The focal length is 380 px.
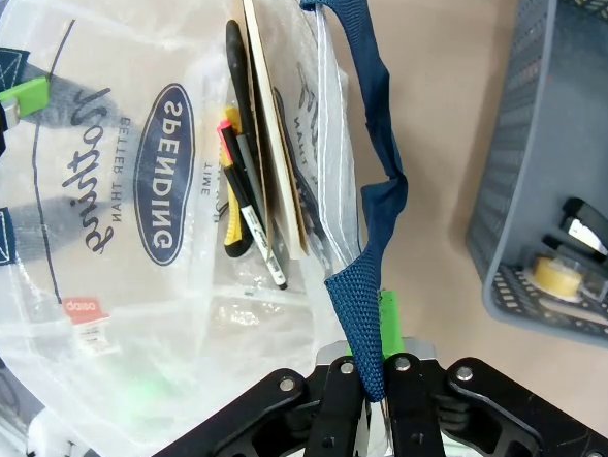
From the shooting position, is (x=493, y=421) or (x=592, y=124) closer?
(x=493, y=421)

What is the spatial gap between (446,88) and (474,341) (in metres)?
0.251

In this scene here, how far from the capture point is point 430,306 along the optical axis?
351 millimetres

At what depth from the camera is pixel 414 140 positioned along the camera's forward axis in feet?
1.100

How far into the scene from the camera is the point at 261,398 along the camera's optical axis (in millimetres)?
95

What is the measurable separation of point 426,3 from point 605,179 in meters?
0.247

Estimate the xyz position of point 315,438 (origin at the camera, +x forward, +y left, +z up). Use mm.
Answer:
(77, -3, -48)

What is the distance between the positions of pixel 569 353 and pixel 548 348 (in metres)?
0.030

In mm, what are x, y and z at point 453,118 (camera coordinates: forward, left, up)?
(325, -140, 104)

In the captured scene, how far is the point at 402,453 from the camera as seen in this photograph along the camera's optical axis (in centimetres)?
6.7

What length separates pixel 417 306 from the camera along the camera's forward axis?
1.160ft

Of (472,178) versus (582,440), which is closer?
(582,440)

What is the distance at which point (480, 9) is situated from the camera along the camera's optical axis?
11.90 inches

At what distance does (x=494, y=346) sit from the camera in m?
0.340

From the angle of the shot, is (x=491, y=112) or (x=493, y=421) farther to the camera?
(x=491, y=112)

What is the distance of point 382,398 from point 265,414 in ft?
0.110

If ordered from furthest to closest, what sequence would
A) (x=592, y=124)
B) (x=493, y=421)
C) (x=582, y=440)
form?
(x=592, y=124) > (x=493, y=421) > (x=582, y=440)

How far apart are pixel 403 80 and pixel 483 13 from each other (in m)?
0.115

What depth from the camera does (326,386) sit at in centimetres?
9.9

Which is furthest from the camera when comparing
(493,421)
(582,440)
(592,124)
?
(592,124)

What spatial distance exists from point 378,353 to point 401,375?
10 mm

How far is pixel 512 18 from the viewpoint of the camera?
294mm

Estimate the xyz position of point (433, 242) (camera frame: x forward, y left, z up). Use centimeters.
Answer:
(34.4, -12.3, -1.3)
